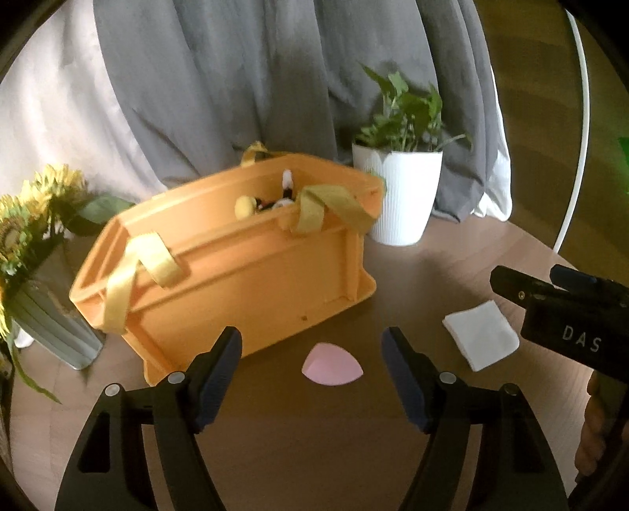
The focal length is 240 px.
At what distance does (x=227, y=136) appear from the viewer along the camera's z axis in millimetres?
316

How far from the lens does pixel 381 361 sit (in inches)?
8.54

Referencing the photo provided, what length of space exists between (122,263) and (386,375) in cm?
23.9

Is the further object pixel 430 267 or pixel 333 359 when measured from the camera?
pixel 430 267

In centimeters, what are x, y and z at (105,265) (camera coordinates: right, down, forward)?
(-19.9, -0.1, 17.1)

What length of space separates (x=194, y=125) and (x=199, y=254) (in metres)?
0.239

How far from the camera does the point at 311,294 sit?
24.7 cm

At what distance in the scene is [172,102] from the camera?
23.1 cm

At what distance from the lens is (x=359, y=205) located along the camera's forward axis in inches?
6.87

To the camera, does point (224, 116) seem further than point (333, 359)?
Yes

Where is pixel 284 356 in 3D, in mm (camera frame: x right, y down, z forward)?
(-27, 90, 232)

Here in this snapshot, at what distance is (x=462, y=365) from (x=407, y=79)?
423mm

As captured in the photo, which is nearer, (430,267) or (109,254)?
(109,254)

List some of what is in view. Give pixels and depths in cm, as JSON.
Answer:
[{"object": "orange basket", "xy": [244, 275], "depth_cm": 19.1}, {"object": "table", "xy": [452, 267], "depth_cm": 31.2}, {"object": "grey curtain", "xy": [220, 79], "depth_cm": 24.7}]

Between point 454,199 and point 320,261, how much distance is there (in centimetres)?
34.7

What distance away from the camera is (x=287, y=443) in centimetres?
16.1

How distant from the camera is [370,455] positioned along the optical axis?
0.482 feet

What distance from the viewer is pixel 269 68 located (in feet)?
0.901
